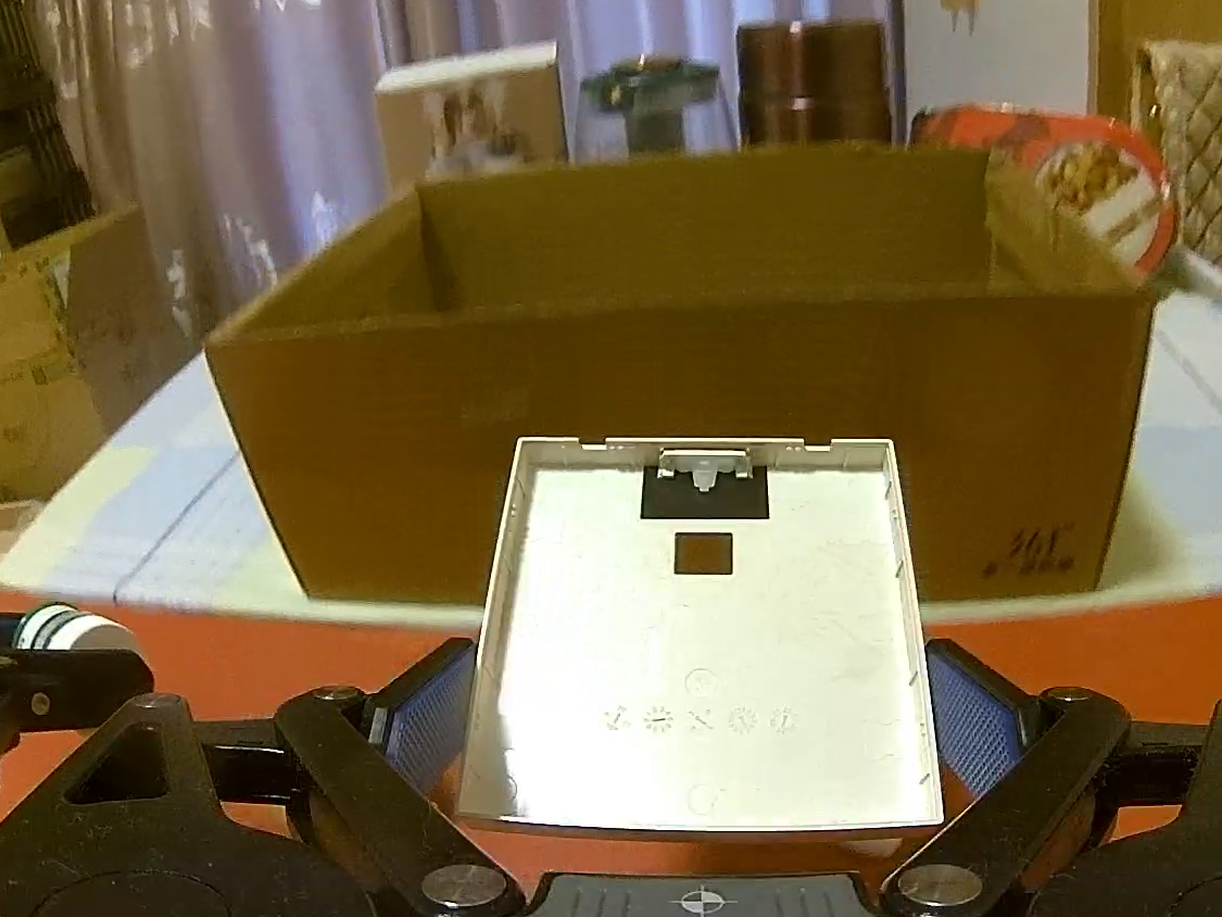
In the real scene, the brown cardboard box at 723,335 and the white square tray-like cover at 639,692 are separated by 0.134 m, point to point.
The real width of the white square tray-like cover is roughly 0.076 m.
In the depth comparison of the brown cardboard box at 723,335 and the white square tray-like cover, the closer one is the white square tray-like cover.
